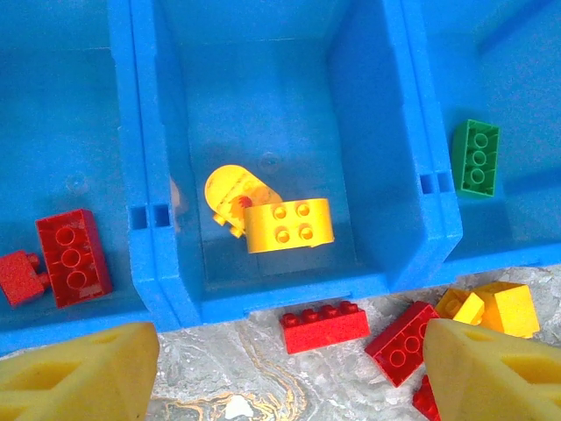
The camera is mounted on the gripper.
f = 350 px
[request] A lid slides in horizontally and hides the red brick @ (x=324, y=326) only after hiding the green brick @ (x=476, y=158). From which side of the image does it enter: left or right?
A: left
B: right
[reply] B
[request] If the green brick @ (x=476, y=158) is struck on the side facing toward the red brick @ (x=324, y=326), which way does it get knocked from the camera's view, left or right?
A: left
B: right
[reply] B
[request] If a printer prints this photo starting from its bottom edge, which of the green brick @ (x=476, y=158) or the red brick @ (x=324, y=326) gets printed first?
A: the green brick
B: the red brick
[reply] B
